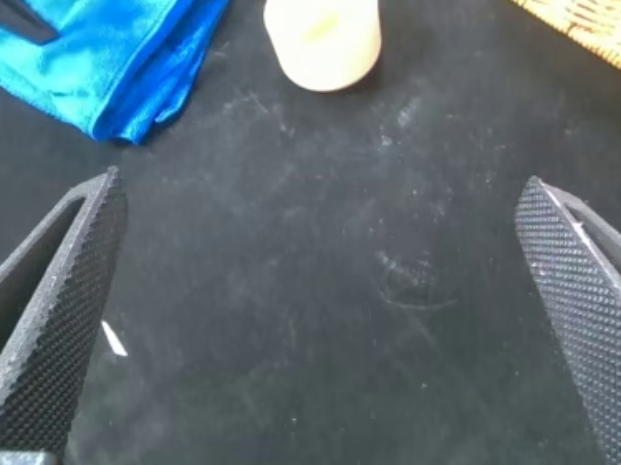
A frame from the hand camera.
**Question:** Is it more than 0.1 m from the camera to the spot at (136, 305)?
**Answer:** yes

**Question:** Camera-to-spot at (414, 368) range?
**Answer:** 0.229 m

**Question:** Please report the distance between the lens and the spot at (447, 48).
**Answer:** 0.280 m

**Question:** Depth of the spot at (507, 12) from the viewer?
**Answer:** 0.281 m

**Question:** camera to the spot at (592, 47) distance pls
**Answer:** 0.261 m

